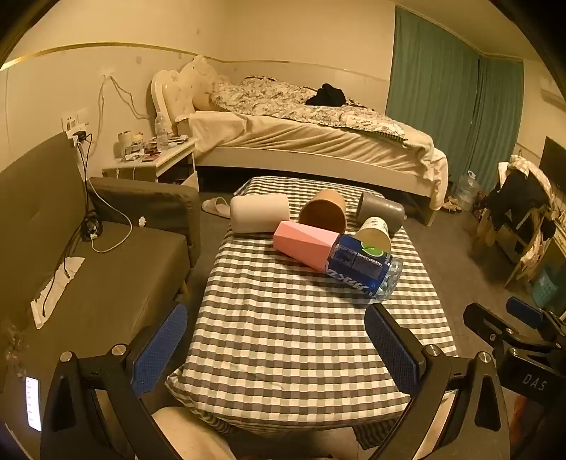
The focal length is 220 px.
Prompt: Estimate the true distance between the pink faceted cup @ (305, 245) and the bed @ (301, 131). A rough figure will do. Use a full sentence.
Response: The 3D distance between the pink faceted cup @ (305, 245) and the bed @ (301, 131) comes to 1095 mm.

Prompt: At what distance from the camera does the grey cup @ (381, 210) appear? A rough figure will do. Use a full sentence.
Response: The grey cup @ (381, 210) sits 407 mm from the camera.

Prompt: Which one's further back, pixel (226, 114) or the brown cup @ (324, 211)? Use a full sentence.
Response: As for pixel (226, 114) and the brown cup @ (324, 211), the farther away is pixel (226, 114).

